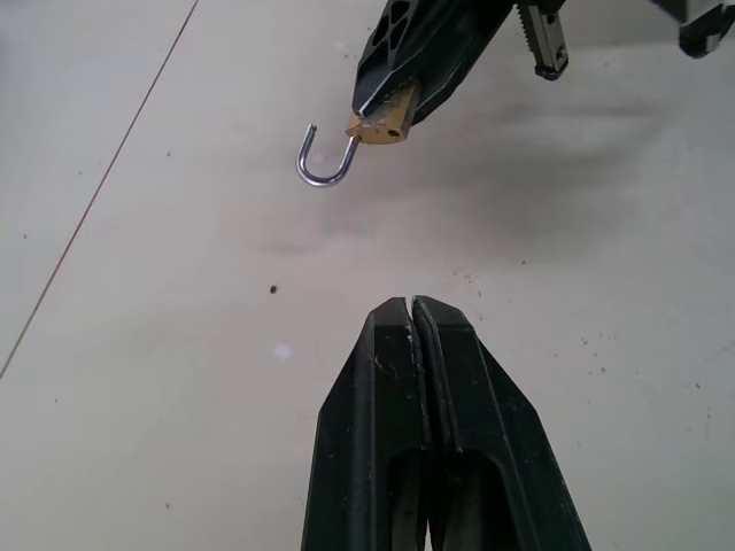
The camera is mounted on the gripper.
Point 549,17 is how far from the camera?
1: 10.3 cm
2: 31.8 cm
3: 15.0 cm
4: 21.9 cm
3: 15.0 cm
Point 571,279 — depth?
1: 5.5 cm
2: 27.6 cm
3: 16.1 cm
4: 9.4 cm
3: 16.1 cm
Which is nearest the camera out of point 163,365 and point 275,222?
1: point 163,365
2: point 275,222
1: point 163,365
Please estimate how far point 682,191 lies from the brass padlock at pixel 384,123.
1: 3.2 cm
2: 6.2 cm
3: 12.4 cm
3: 12.4 cm
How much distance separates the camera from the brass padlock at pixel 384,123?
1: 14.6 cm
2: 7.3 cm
1: 14.6 cm
